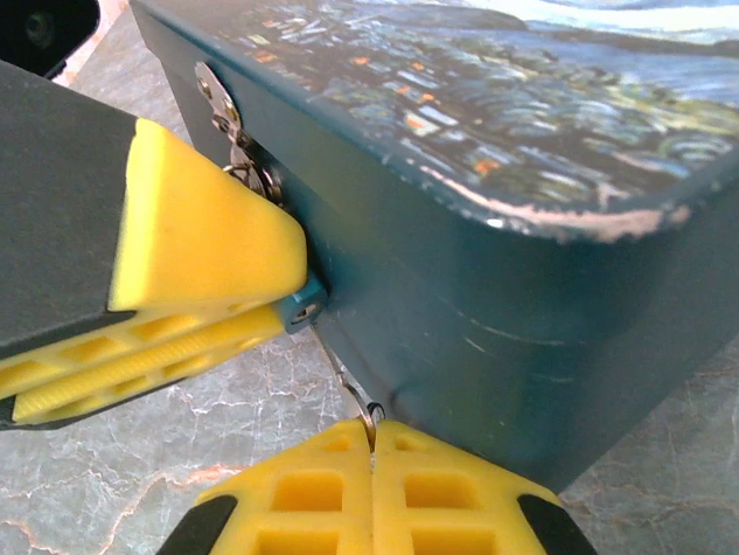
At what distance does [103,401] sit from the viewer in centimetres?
10.6

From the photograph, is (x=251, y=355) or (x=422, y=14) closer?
(x=422, y=14)

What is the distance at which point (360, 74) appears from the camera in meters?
0.070

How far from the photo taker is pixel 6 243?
69 mm

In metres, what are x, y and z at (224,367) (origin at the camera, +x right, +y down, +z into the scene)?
(-0.071, 0.044, 0.225)

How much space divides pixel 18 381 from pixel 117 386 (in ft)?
0.092

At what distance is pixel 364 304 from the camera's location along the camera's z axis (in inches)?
3.50

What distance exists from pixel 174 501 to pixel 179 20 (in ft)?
0.629

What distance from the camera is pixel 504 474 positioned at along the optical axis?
0.070m

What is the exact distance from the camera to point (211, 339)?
0.099m

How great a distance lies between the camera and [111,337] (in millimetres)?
79

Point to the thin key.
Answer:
(360,401)

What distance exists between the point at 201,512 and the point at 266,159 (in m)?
0.067

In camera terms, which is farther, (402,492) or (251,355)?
(251,355)

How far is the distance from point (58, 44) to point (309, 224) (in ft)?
0.336

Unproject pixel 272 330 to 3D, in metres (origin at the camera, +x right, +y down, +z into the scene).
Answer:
(-0.023, 0.012, 0.107)

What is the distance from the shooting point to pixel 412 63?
0.070 meters

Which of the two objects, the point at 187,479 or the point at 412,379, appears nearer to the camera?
the point at 412,379
